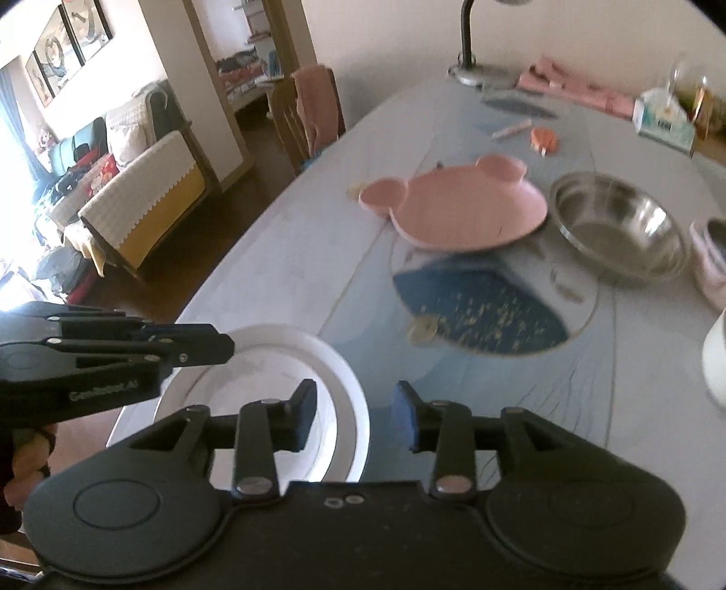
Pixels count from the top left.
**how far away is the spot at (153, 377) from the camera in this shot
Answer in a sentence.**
Looking through the camera, the spot at (153, 377) is about 12.6 centimetres away.

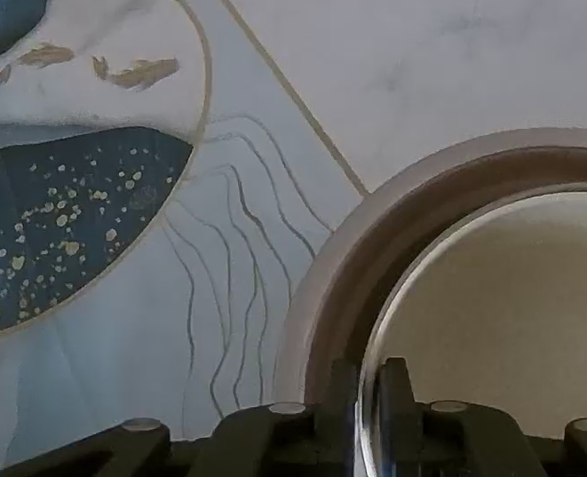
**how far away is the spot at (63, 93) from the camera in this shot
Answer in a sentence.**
Looking through the camera, the spot at (63, 93) is about 34.6 centimetres away.

